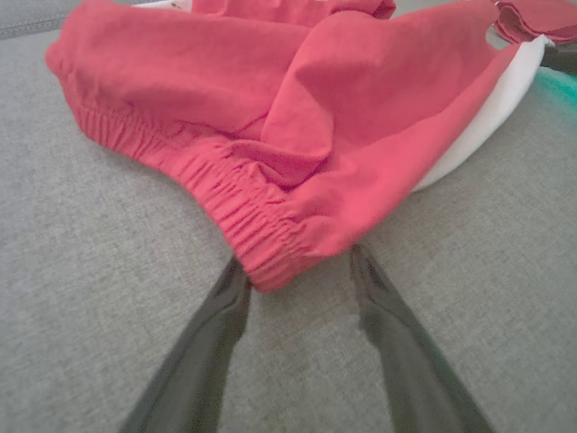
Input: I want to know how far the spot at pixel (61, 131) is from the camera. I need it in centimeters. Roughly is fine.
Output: Somewhere near 15 centimeters.
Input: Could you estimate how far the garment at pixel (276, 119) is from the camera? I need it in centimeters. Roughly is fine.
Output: It's 12 centimeters away.
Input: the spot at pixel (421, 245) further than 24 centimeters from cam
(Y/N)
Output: N
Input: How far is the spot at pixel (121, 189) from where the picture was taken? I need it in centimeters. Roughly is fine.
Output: 13 centimeters, roughly.
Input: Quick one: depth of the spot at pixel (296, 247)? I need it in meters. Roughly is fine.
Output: 0.10 meters.
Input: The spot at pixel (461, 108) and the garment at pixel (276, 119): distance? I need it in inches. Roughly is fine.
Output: approx 4 inches
